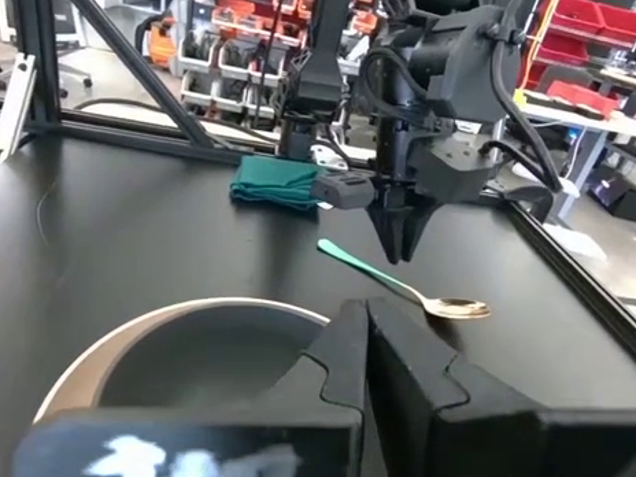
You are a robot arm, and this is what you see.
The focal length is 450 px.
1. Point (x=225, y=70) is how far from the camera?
201.5 centimeters from the camera.
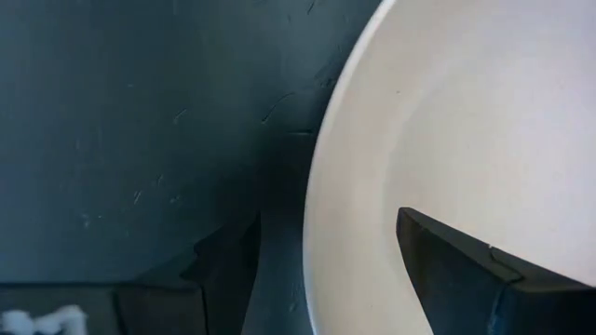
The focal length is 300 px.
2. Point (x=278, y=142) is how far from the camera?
10.9 centimeters from the camera.
